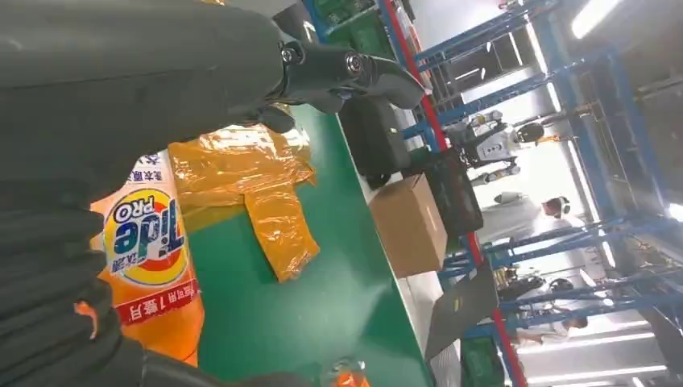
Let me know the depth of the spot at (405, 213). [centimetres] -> 81.4 cm
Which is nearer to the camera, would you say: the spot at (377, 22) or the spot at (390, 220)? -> the spot at (390, 220)
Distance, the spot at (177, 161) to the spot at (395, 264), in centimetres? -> 60.9 cm
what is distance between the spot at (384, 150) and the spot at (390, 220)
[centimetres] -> 17.4 cm
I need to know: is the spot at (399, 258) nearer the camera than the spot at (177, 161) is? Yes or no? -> no
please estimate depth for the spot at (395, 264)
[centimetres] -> 83.3 cm
